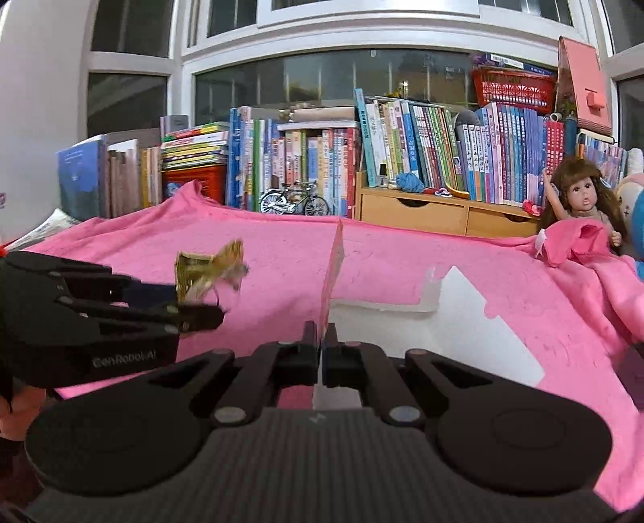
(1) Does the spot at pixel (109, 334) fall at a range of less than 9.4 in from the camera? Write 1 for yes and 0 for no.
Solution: 1
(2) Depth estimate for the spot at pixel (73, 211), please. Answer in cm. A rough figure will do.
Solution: 58 cm
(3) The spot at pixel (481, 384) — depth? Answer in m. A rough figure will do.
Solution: 0.07 m
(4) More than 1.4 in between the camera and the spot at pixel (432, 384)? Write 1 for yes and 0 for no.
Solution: 1
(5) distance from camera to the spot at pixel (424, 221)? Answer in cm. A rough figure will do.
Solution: 64 cm
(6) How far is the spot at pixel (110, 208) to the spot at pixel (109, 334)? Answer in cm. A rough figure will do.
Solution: 70 cm
